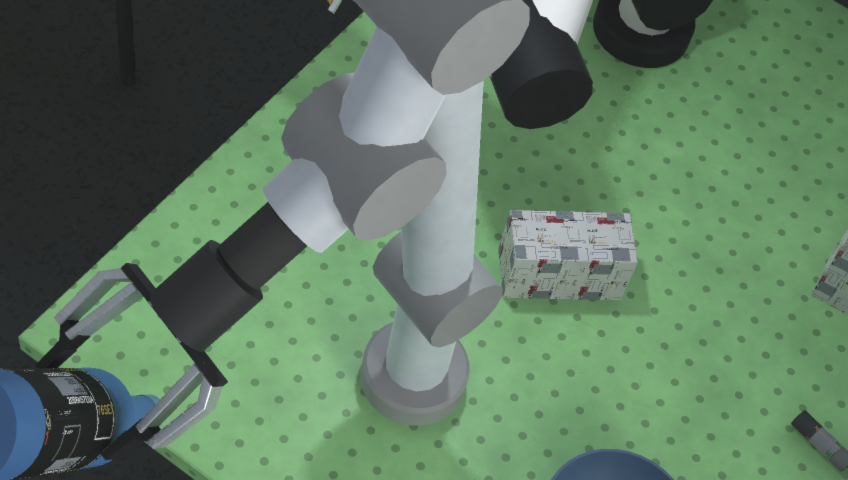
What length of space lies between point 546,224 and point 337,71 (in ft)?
1.122

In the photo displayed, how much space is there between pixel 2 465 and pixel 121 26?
1.663m

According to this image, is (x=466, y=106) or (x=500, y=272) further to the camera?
(x=500, y=272)

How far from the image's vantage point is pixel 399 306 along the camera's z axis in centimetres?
139.5

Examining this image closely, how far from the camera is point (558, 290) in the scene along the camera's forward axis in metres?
1.592

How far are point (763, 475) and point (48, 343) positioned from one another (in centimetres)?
73.7

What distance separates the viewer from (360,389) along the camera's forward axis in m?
1.518

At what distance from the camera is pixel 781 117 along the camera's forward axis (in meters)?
1.788

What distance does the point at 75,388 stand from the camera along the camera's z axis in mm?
1058

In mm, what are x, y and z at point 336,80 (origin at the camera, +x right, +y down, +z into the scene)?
(-62, -113, 1060)

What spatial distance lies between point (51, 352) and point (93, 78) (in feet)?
5.322

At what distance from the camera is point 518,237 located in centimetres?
155.0

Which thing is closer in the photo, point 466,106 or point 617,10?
point 466,106

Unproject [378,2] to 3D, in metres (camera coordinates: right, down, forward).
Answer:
(-0.030, -0.157, 0.984)

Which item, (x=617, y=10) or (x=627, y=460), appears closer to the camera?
(x=627, y=460)

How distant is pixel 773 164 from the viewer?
1747 millimetres

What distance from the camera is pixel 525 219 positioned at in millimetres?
1564

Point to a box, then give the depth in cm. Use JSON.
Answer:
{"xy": [566, 255], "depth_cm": 154.5}
